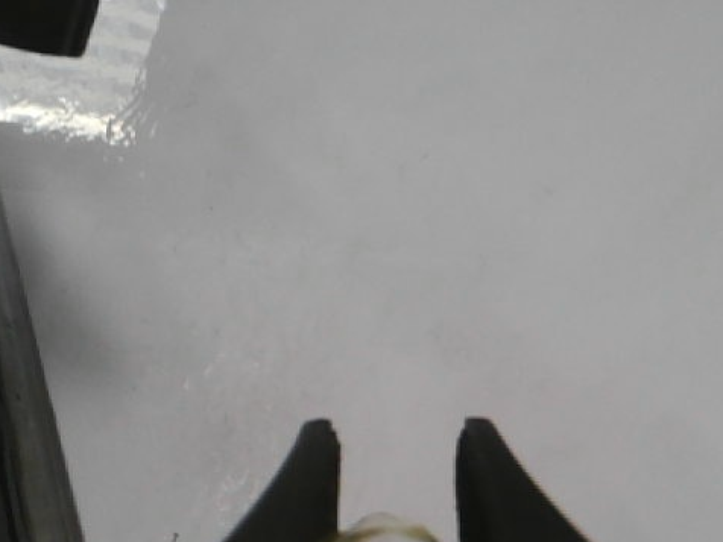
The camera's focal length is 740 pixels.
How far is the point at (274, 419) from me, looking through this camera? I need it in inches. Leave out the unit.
12.2

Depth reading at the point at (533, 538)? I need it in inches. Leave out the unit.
3.1

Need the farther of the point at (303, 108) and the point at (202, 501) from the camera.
point at (303, 108)

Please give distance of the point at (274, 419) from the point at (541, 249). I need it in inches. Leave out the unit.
5.3

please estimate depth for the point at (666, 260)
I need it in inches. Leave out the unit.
11.5

